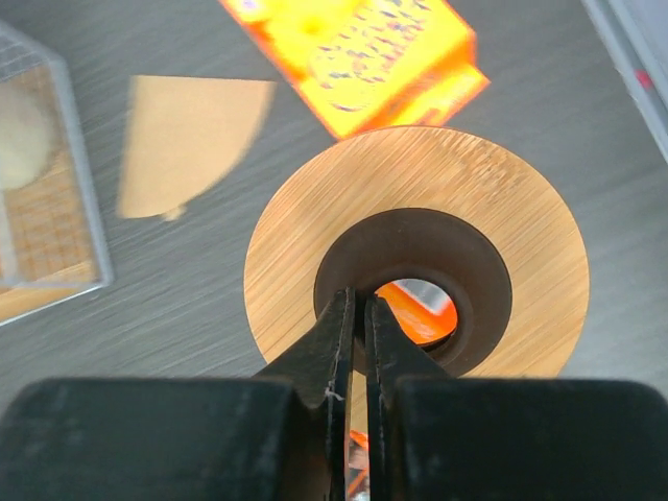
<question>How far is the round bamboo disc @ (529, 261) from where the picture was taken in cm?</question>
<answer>I'd say 13.4 centimeters.</answer>
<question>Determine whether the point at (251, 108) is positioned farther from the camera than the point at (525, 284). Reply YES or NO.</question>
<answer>YES.</answer>
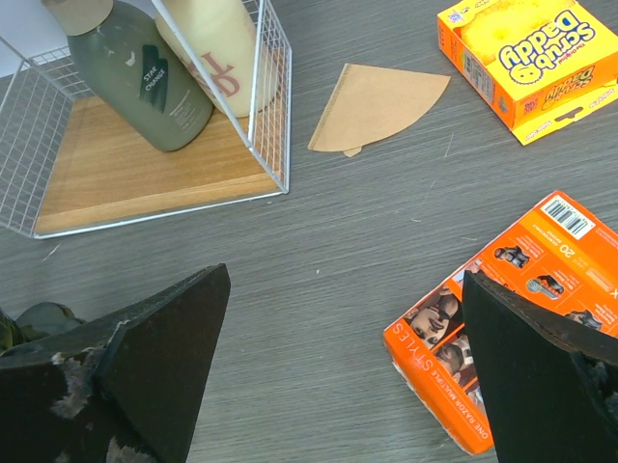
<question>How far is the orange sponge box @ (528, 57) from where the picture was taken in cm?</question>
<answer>I'd say 33.6 centimeters.</answer>
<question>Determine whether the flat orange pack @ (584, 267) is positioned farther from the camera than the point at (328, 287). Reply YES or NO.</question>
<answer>NO.</answer>
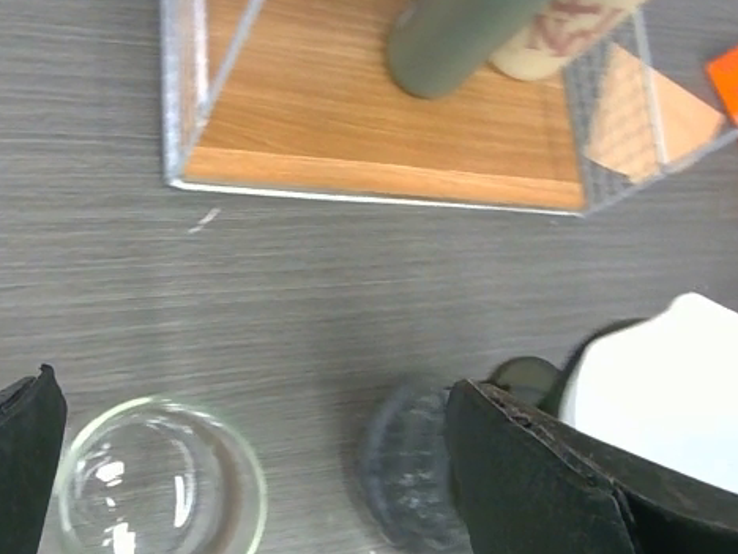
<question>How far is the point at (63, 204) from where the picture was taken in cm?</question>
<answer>I'd say 36.1 centimeters.</answer>
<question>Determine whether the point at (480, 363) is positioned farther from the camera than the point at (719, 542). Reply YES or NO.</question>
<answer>YES.</answer>
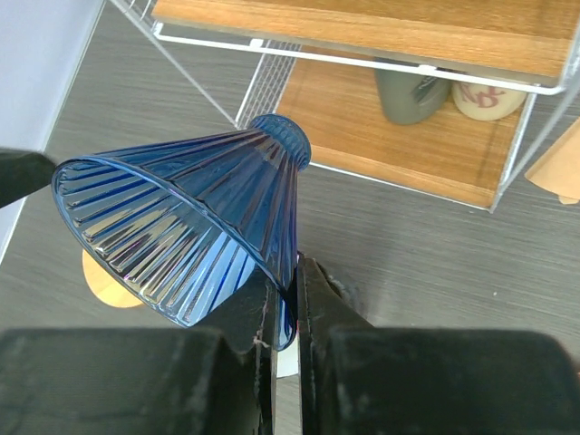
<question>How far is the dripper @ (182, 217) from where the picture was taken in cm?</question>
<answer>I'd say 16.5 centimeters.</answer>
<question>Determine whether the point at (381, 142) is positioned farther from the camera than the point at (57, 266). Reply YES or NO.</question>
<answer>NO.</answer>
